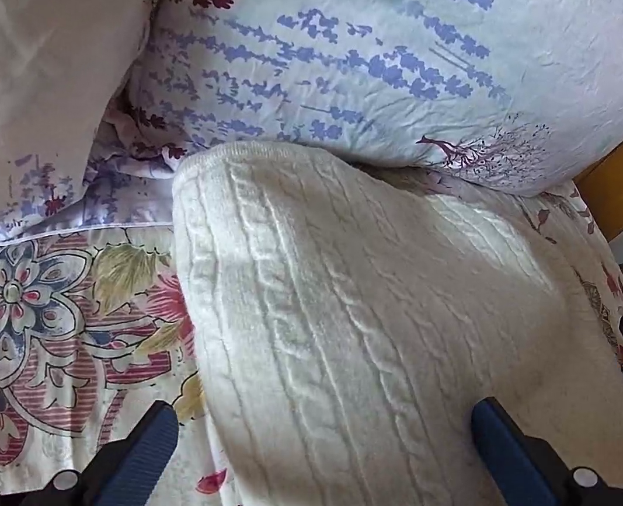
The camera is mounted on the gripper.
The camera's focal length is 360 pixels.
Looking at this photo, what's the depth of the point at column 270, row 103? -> 5.9 in.
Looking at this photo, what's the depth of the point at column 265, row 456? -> 3.4 in.
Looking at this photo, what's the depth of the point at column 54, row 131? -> 3.8 in.
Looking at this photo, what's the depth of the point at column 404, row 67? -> 5.6 in.
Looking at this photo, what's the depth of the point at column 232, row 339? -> 4.1 in.
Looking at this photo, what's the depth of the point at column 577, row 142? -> 7.8 in.
